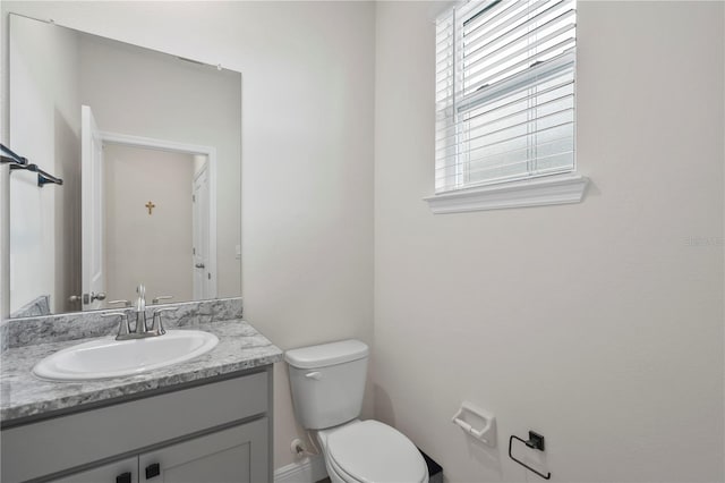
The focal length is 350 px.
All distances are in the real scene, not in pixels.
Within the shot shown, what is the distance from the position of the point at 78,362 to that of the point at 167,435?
0.43m

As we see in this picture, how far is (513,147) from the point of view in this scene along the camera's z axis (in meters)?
1.36

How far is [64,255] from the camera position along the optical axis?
4.16 feet

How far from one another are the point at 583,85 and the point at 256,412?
4.83ft

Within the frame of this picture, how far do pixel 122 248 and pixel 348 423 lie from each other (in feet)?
4.22

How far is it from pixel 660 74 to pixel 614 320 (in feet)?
2.25

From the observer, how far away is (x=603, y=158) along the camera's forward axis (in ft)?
3.40

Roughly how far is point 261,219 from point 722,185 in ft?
5.18

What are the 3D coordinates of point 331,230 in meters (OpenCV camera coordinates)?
(-0.17, -0.06, 1.87)

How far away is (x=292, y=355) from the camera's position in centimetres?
163

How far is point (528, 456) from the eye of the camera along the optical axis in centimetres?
125

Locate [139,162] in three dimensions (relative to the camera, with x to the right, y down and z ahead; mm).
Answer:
(-906, -320, 1407)

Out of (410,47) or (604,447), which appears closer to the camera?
(604,447)

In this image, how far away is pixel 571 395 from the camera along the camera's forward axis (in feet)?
3.70

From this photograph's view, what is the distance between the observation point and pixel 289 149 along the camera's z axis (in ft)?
5.66

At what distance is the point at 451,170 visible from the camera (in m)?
1.61

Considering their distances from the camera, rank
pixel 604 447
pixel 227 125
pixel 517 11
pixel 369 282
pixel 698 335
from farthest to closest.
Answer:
pixel 369 282, pixel 227 125, pixel 517 11, pixel 604 447, pixel 698 335

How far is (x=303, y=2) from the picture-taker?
1740 millimetres

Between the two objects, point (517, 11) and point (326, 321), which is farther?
point (326, 321)

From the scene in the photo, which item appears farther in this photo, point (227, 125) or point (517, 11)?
point (227, 125)

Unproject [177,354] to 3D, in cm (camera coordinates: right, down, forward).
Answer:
(-67, 41, 126)

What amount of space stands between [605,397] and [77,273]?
1.85 meters

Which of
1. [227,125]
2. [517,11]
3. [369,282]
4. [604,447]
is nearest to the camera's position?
[604,447]
